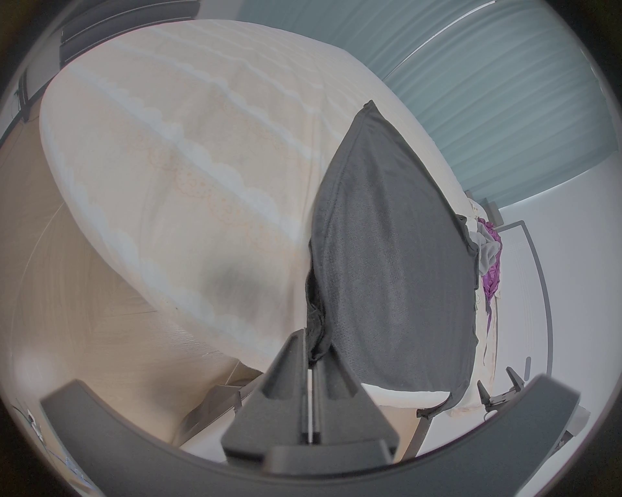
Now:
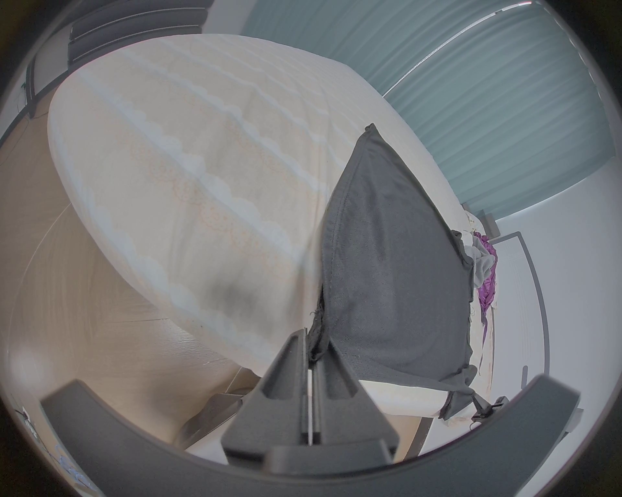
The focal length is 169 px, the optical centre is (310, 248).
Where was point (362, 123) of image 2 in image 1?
[361, 100]
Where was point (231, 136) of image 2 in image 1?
[215, 104]
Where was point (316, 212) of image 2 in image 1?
[309, 180]
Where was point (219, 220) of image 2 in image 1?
[195, 187]
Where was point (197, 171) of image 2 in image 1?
[176, 137]
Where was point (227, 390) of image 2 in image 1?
[226, 382]
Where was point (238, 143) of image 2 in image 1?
[222, 111]
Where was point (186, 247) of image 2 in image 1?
[157, 216]
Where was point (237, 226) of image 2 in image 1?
[217, 193]
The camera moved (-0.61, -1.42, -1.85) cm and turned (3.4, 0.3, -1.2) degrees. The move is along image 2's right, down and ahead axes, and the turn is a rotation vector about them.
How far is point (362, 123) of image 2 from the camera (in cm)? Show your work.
Same point in image 1: (361, 100)
Lens distortion: too large to triangulate
Estimated depth ≈ 33.0 cm
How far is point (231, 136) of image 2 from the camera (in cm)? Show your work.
Same point in image 1: (215, 104)
Lens distortion: too large to triangulate
Estimated depth ≈ 12.8 cm
